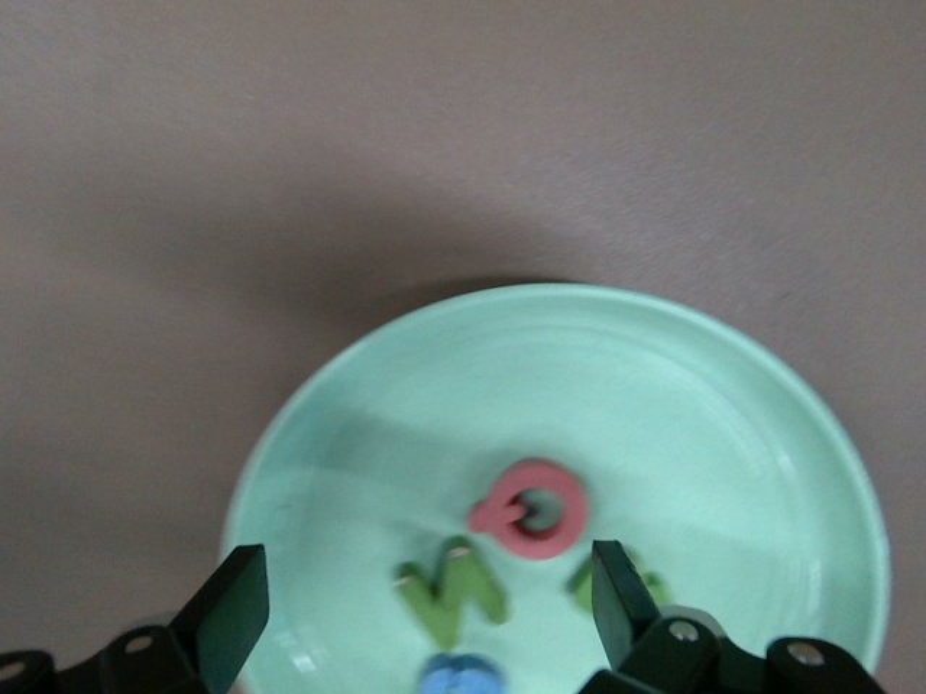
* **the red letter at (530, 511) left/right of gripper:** right
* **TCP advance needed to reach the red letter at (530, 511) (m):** 0.022
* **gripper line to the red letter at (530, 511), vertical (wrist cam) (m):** up 0.004
